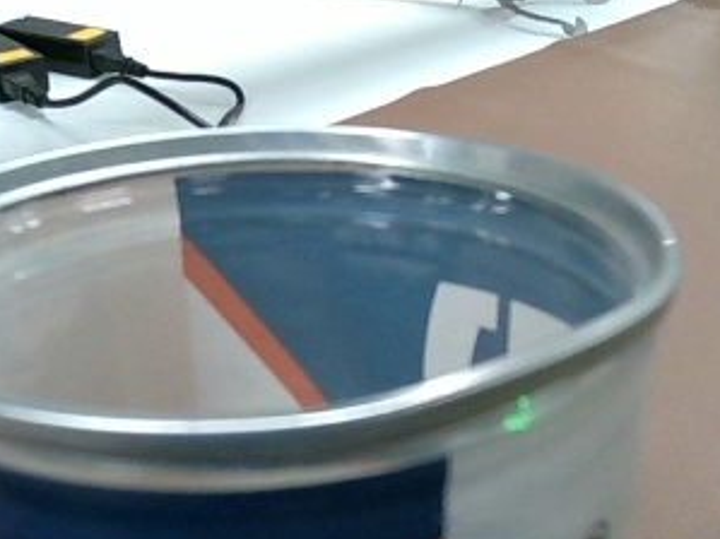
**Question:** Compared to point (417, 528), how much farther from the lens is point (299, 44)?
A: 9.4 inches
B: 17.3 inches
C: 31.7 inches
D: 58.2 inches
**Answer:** C

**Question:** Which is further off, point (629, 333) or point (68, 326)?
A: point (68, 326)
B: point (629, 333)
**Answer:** A

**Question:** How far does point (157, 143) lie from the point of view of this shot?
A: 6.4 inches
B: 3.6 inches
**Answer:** A

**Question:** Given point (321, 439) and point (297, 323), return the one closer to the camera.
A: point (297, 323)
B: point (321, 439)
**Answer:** B

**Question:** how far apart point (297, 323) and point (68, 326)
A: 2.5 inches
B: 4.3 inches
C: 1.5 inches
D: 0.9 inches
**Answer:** C

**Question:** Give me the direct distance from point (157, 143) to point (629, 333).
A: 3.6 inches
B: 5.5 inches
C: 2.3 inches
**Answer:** A

